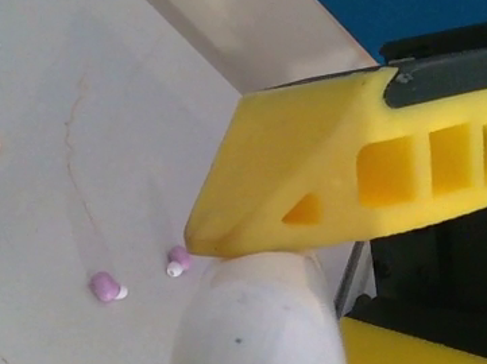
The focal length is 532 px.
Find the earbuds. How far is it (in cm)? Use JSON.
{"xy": [105, 288], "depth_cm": 37.5}
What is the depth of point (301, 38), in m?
0.682
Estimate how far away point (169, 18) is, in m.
0.705
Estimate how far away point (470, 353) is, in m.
0.115
